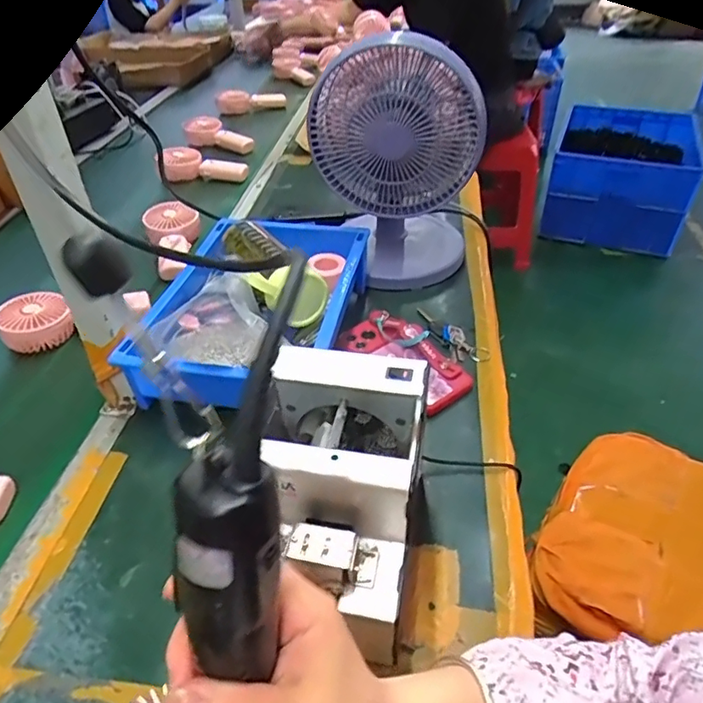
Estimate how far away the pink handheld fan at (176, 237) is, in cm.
86.3
